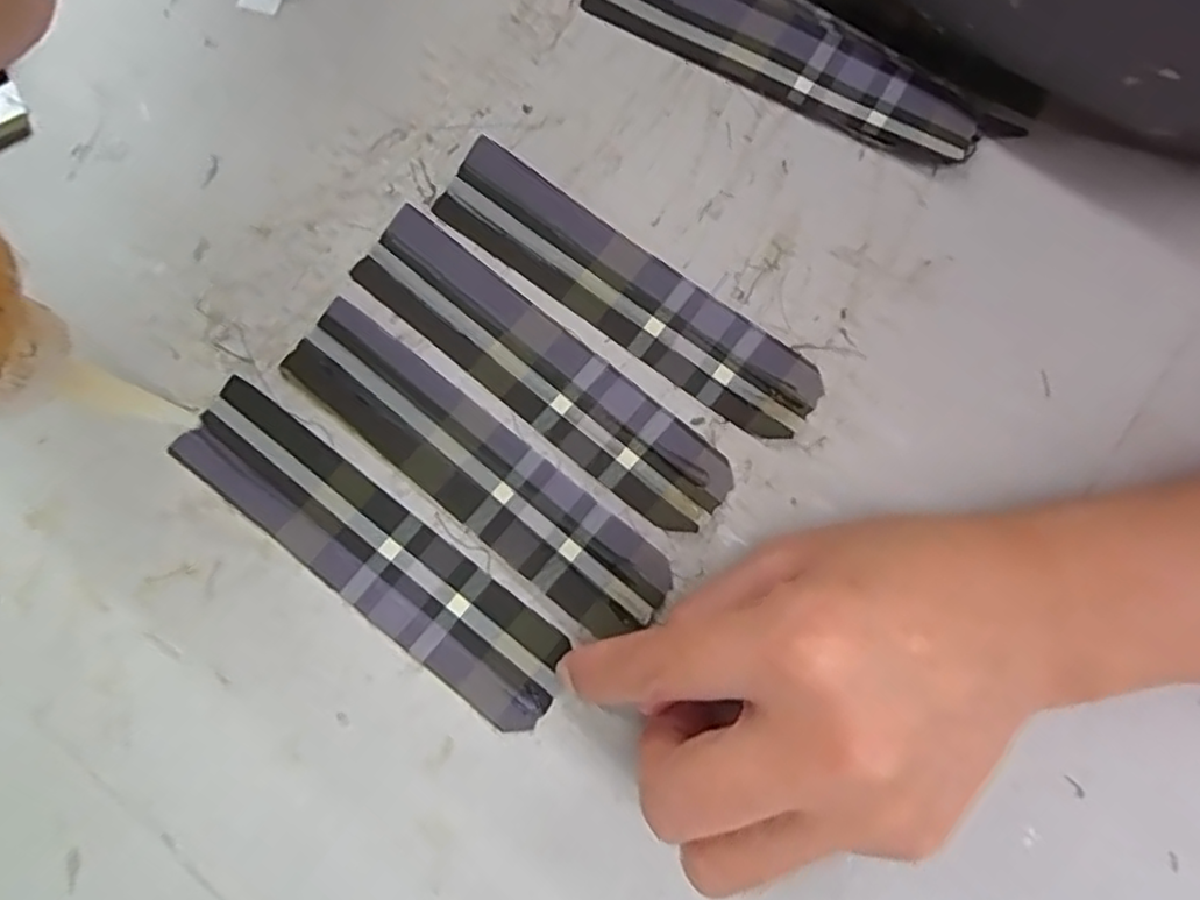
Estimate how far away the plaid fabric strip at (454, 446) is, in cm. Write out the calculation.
Endpoints: (316, 326), (649, 614)
True size: about 13.9 cm
Size in pixels = sqrt((649 - 316)^2 + (614 - 326)^2) = 440 px
Focal length: about 770 px
Depth = focal length * true size / size in pixels = 770 * 13.9 / 440 = 24.3 cm
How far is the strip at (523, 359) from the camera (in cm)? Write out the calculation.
Endpoints: (379, 242), (714, 509)
True size: about 13.9 cm
Size in pixels = sqrt((714 - 379)^2 + (509 - 242)^2) = 428 px
Depth = focal length * true size / size in pixels = 770 * 13.9 / 428 = 25.0 cm
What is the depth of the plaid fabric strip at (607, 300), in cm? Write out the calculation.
Endpoints: (457, 174), (805, 418)
True size: about 14.1 cm
Size in pixels = sqrt((805 - 457)^2 + (418 - 174)^2) = 425 px
Depth = focal length * true size / size in pixels = 770 * 14.1 / 425 = 25.5 cm
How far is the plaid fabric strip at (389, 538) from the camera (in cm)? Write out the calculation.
Endpoints: (208, 411), (552, 698)
True size: about 13.9 cm
Size in pixels = sqrt((552 - 208)^2 + (698 - 411)^2) = 448 px
Depth = focal length * true size / size in pixels = 770 * 13.9 / 448 = 23.9 cm
